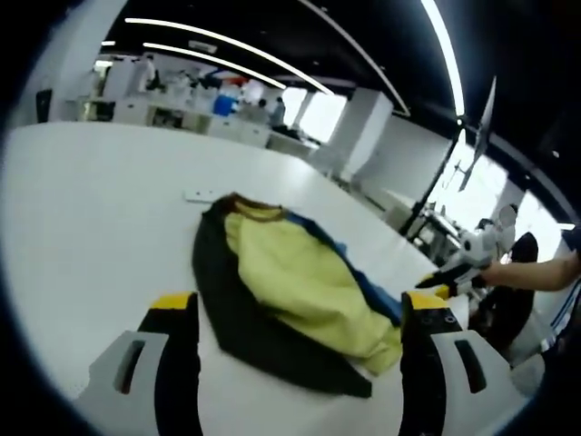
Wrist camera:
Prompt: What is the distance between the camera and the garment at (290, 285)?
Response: 21.1 centimetres.

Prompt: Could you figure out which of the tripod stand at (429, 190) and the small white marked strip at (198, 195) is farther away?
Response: The tripod stand.

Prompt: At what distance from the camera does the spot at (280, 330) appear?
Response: 17.8 centimetres.

